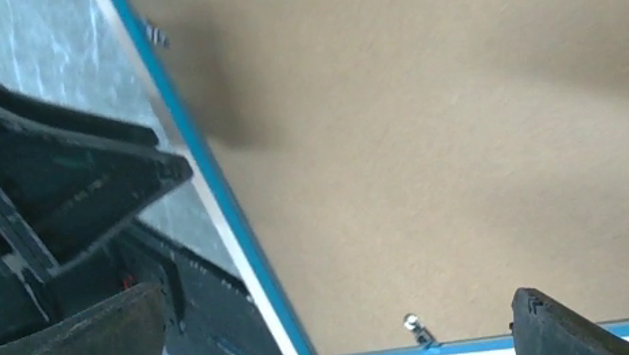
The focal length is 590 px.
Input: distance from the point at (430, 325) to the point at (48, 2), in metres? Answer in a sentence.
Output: I'd say 0.353 m.
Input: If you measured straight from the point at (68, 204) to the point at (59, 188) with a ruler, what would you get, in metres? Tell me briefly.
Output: roughly 0.009 m
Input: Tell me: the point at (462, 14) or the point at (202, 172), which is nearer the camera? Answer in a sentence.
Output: That's the point at (462, 14).
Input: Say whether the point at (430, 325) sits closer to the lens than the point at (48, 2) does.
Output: Yes
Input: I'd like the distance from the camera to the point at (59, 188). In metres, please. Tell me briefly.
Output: Maybe 0.273 m.
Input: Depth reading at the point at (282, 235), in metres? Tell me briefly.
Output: Around 0.327 m.
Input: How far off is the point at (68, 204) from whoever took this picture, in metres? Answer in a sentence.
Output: The camera is 0.277 m from the point at (68, 204).
